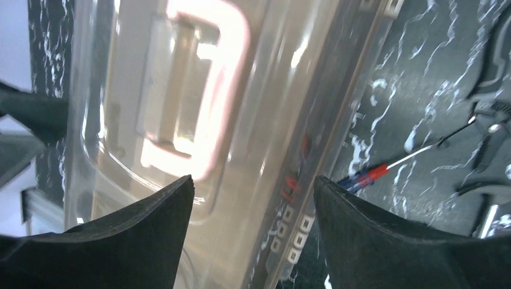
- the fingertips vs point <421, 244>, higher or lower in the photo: Higher.
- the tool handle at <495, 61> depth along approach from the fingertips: 14.7cm.
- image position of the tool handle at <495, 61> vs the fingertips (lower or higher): Higher.
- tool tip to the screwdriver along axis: 9.3cm.
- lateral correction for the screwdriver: Right.
